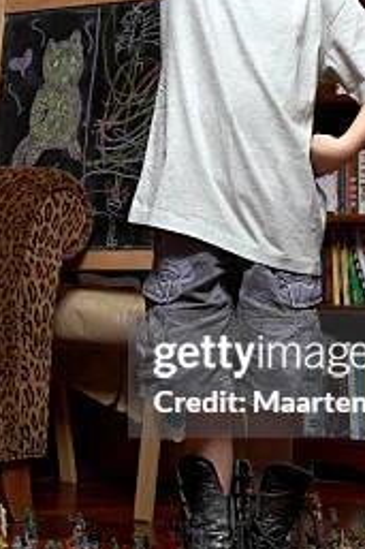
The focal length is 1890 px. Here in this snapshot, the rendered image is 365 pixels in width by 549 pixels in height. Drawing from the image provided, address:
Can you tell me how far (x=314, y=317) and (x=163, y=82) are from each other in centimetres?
36

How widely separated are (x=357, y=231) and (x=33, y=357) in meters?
1.05

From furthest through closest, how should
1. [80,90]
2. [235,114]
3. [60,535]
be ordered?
[80,90] → [60,535] → [235,114]

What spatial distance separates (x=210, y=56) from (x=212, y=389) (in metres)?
0.43

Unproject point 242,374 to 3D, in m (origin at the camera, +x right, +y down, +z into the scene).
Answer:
(0.08, 0.13, 2.44)

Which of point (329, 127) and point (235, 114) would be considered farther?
point (329, 127)

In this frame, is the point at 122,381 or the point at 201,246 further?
the point at 122,381

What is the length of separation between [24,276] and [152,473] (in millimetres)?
460

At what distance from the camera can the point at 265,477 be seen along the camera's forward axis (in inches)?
97.7

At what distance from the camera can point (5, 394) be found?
11.7 ft

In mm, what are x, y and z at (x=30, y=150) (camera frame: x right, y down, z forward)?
(-334, -273, 4164)

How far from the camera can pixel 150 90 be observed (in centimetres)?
396

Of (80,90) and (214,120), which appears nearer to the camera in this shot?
(214,120)

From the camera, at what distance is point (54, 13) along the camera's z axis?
4203 millimetres

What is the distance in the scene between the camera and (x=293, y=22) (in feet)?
7.98

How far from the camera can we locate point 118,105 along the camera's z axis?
4017 mm

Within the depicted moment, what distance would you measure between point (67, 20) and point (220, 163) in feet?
6.10

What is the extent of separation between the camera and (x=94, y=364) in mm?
4128

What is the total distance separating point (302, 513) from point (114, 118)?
1638 millimetres

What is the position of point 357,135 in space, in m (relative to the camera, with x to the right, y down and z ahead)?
(0.23, -0.18, 2.48)

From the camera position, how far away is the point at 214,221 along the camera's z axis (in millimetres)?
2381

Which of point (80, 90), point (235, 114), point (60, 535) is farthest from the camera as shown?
point (80, 90)

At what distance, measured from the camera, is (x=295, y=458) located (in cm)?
264
